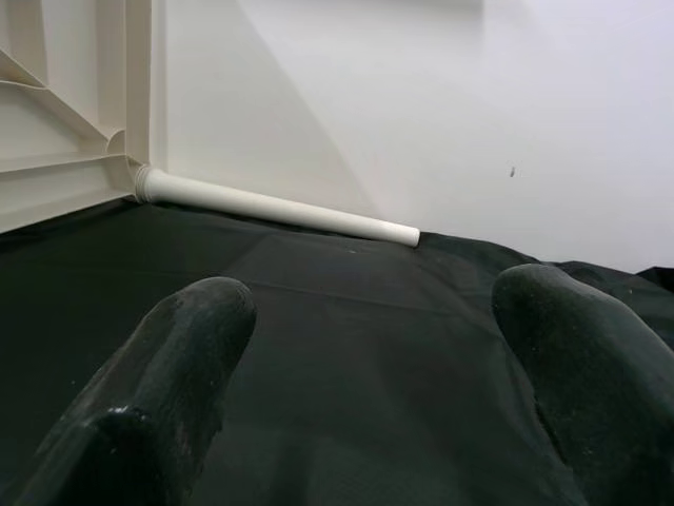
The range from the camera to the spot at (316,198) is 598 mm.
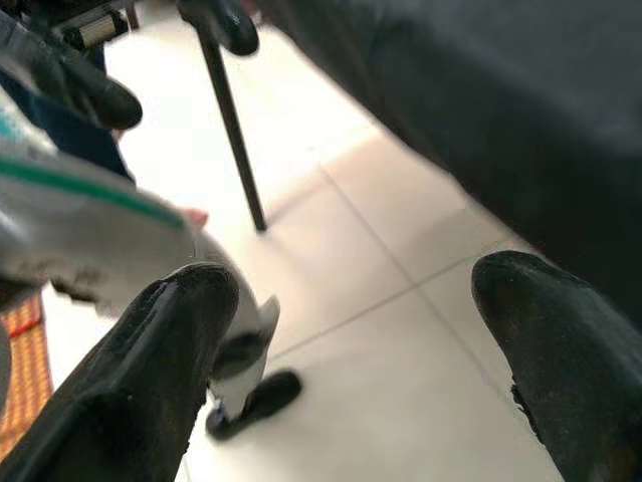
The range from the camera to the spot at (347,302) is 933 mm.
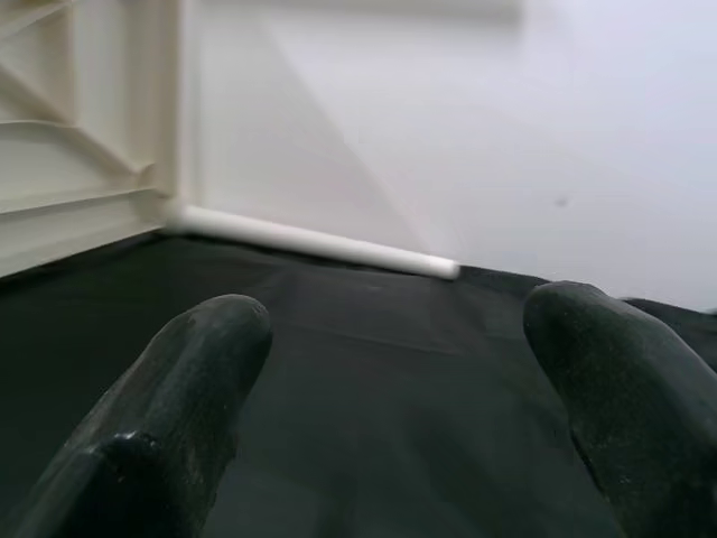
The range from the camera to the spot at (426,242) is 587 mm.
